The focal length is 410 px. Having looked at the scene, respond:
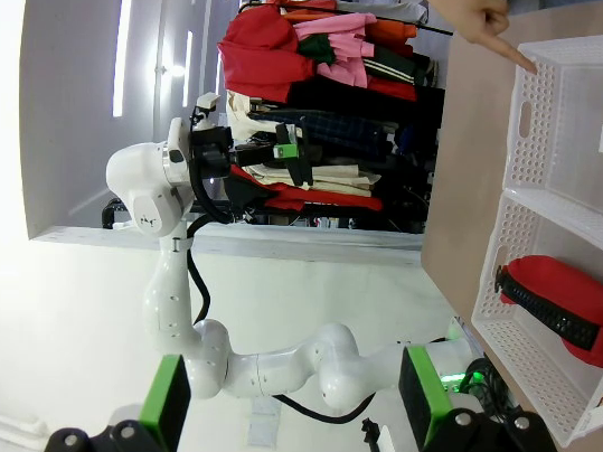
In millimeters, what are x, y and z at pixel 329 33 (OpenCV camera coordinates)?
(129, -872, 1692)

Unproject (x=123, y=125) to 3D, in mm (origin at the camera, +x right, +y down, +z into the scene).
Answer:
(-1471, -845, 3089)

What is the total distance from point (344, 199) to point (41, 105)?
173.1 cm

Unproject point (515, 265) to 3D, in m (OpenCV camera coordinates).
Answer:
(0.272, 0.048, 0.466)

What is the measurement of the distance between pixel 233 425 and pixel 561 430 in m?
2.45

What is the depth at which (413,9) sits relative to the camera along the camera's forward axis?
193.2cm

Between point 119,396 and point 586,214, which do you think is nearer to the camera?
point 586,214

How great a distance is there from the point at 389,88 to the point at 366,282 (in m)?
0.91

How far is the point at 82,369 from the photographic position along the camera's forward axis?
2.08 meters

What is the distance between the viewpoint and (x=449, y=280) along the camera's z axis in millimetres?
830

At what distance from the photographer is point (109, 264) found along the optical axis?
1.88m

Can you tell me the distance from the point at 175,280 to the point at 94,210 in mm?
2358

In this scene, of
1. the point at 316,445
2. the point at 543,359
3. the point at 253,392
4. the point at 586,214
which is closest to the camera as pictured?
the point at 586,214

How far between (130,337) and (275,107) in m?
1.42

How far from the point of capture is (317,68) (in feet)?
5.72

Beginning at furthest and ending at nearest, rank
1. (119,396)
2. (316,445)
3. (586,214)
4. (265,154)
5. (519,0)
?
(316,445) > (119,396) > (519,0) > (265,154) > (586,214)

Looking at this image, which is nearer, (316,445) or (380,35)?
(380,35)

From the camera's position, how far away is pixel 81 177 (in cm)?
245.1

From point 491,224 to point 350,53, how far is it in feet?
4.15

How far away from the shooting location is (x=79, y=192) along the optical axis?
2.46 metres

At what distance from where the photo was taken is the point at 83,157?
8.055ft

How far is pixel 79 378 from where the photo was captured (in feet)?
6.88

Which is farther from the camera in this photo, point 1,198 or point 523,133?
point 1,198
